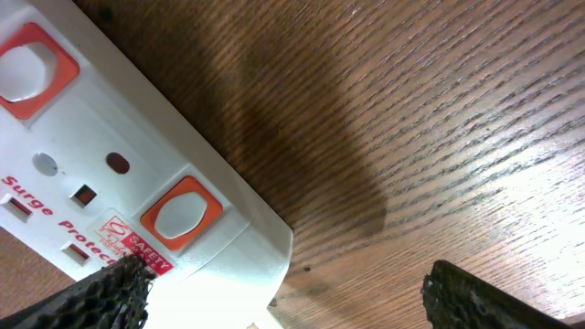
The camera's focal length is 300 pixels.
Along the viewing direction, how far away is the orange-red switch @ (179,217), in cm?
approximately 9.0 centimetres
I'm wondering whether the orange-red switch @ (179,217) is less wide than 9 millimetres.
no
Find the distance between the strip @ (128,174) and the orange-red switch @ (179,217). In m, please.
approximately 0.019 metres
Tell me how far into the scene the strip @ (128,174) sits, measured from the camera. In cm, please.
approximately 8.5 centimetres
